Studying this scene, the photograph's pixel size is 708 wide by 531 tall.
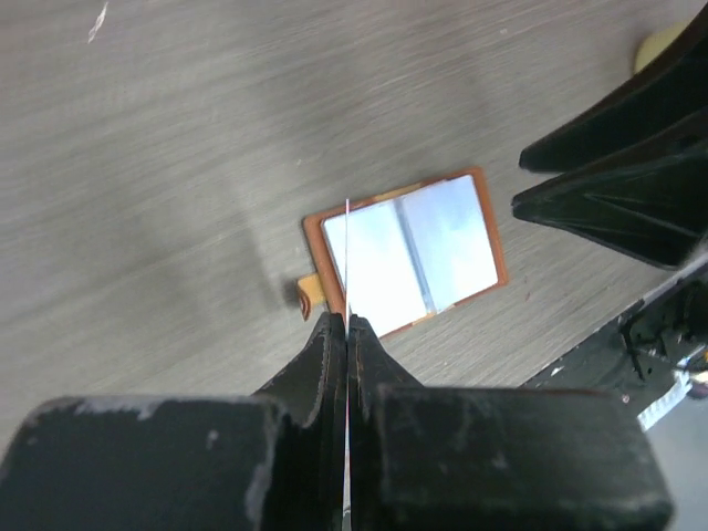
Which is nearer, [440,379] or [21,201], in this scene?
[21,201]

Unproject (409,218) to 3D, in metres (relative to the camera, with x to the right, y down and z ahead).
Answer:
(0.042, -0.038, 0.332)

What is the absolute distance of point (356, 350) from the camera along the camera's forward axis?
0.342 ft

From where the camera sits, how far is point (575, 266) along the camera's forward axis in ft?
1.335

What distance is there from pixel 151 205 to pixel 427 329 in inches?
8.72

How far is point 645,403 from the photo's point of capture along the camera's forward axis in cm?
44.3

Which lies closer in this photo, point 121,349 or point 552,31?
point 121,349

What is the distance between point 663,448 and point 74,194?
589 mm

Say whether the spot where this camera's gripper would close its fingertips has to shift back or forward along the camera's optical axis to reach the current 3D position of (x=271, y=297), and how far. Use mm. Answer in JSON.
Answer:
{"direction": "forward", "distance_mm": 154}

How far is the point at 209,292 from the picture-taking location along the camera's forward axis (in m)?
0.288

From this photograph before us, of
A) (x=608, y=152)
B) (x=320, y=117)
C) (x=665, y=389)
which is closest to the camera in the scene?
(x=608, y=152)

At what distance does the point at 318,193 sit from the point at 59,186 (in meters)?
0.160

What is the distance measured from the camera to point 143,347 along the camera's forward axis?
0.901 ft

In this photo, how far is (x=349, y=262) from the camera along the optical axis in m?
0.316

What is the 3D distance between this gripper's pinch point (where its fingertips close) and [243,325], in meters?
0.166

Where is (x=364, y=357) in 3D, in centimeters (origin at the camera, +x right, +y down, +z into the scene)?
(0.2, 2.0, 9.8)

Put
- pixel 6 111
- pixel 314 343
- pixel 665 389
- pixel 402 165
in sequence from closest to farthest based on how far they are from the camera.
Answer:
1. pixel 314 343
2. pixel 6 111
3. pixel 402 165
4. pixel 665 389

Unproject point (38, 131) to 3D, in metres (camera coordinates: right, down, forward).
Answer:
(-0.185, -0.080, 0.251)

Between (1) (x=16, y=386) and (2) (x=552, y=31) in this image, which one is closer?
(1) (x=16, y=386)

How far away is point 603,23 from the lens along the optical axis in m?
0.408

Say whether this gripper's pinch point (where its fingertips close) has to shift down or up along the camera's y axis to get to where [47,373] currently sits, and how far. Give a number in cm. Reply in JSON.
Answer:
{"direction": "down", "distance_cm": 4.5}

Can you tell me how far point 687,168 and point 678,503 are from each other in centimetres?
47.7

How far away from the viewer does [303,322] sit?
312 mm

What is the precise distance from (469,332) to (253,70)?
0.261 metres

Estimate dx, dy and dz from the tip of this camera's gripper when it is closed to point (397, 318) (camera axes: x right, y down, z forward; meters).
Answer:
(0.035, 0.019, 0.178)

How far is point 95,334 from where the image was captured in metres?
0.265

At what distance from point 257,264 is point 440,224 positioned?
0.145 metres
